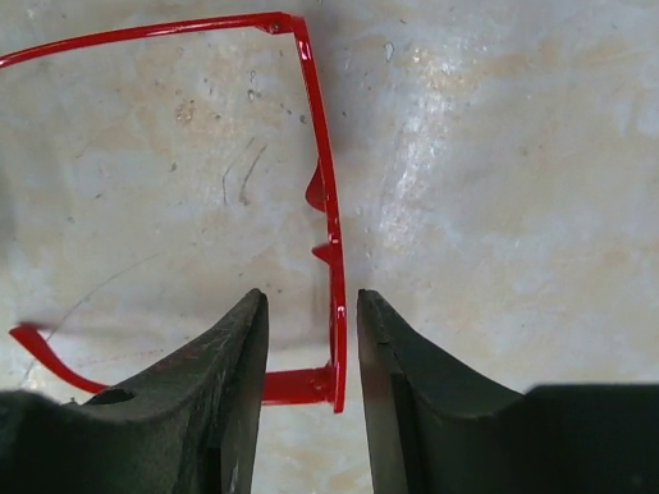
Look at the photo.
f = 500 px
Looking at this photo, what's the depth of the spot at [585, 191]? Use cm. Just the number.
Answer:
20.0
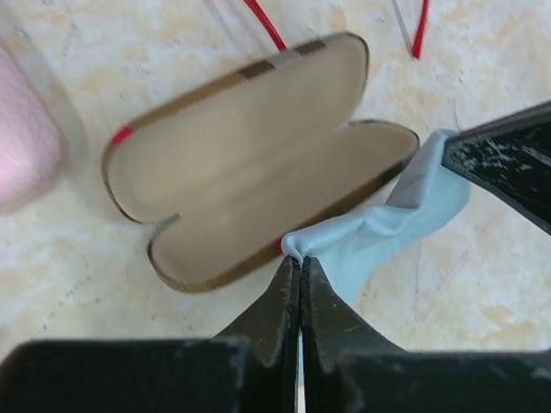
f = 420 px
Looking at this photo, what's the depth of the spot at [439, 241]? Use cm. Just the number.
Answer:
28.2
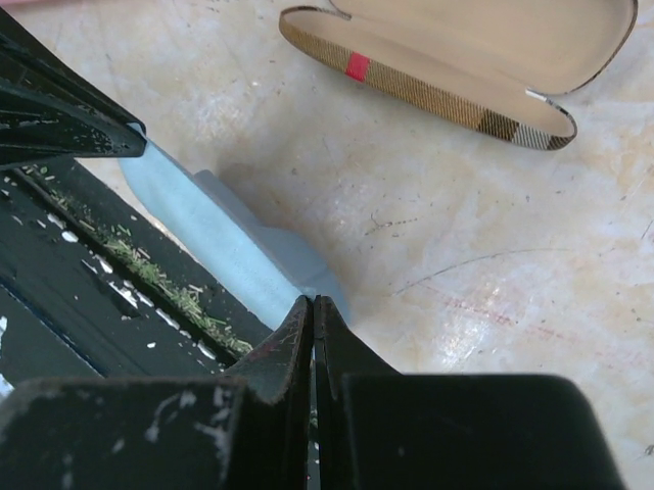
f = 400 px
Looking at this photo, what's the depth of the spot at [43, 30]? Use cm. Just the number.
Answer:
27.2
